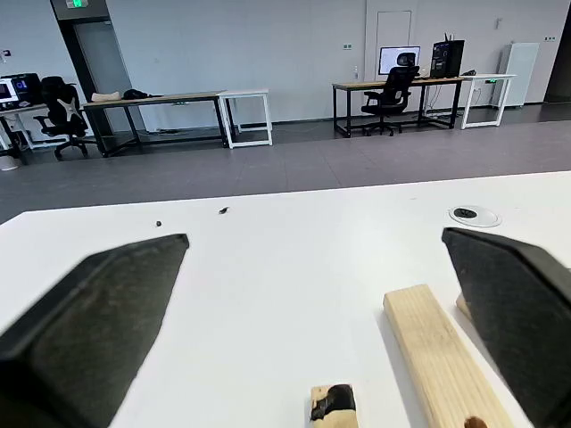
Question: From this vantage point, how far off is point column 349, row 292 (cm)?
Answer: 29.5 cm.

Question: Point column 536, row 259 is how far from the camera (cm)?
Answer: 6.1 cm.

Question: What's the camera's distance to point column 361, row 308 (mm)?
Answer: 272 mm.

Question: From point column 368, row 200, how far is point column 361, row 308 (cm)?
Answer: 26.0 cm.

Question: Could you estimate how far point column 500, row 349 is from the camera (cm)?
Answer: 6.9 cm.

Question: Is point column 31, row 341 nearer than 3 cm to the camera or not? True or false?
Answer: False.

